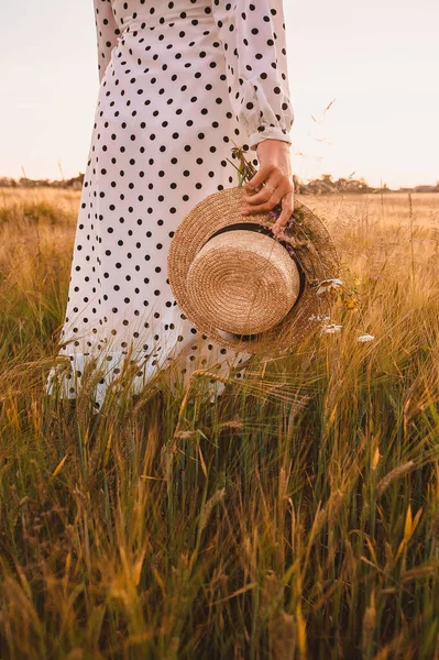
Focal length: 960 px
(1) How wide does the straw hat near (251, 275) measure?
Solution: roughly 33 cm
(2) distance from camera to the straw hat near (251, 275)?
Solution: It's 180 cm away.
